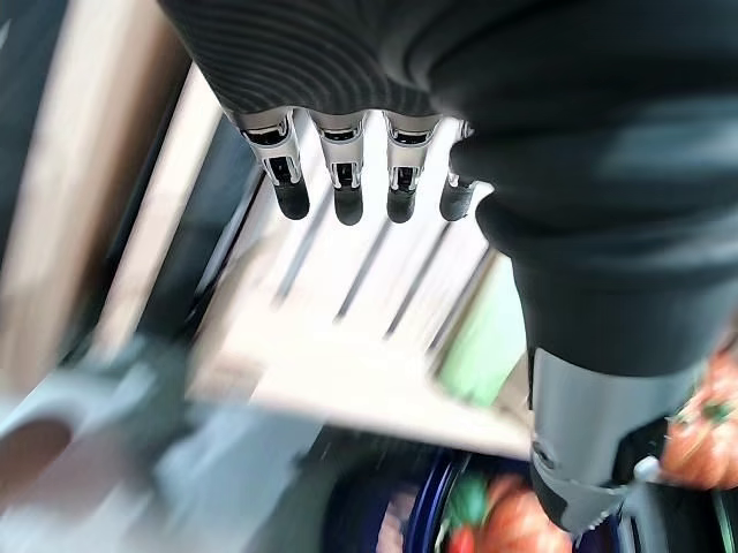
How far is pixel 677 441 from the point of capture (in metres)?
0.590

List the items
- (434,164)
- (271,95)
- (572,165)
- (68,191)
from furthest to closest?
(434,164) → (68,191) → (271,95) → (572,165)

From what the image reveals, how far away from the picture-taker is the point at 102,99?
7.00 inches

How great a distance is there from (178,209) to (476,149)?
232mm

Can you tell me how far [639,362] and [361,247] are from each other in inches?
14.62

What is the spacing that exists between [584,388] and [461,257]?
41.4cm

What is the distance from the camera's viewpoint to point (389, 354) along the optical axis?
450 mm

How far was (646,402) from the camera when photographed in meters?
0.074

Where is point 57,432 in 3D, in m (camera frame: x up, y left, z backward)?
(-0.203, 0.488, -0.552)

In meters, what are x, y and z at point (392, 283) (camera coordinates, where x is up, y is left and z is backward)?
(0.018, -0.018, -0.460)

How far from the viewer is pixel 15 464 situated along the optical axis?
51.4 cm

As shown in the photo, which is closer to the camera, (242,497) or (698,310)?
(698,310)

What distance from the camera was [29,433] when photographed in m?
0.529

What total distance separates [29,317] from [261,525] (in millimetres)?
646

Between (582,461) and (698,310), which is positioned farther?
(582,461)

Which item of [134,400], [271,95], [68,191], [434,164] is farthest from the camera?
[134,400]

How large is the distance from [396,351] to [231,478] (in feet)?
1.526

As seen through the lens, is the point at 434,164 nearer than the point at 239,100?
No

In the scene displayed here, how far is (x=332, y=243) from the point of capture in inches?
16.25

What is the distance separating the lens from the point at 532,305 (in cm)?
7.7

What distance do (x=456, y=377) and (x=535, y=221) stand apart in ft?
1.396

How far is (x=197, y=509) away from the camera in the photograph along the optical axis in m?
0.649

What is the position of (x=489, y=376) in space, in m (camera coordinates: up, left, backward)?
(-0.100, -0.142, -0.467)
